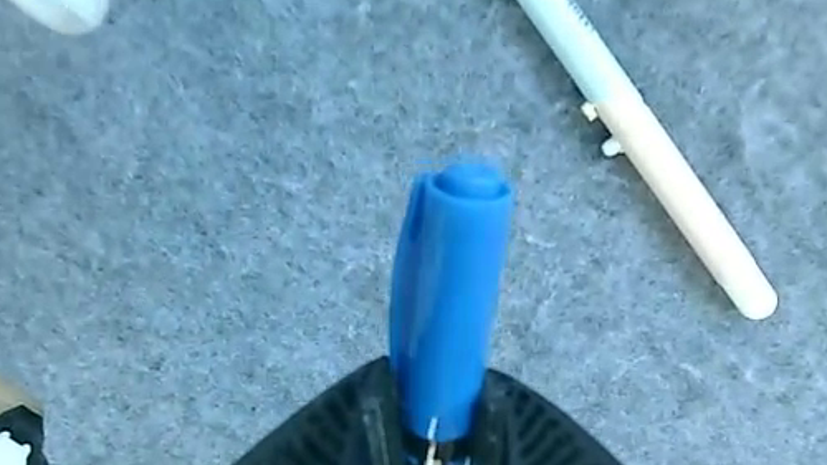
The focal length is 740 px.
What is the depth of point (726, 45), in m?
0.21
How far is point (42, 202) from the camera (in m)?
0.22
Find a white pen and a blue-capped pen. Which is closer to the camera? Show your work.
White pen: at (614, 101), depth ≈ 20.0 cm
Blue-capped pen: at (449, 293), depth ≈ 10.4 cm
Comparison: 10.4 < 20.0
Closer to the camera: blue-capped pen
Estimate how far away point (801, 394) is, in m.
0.23
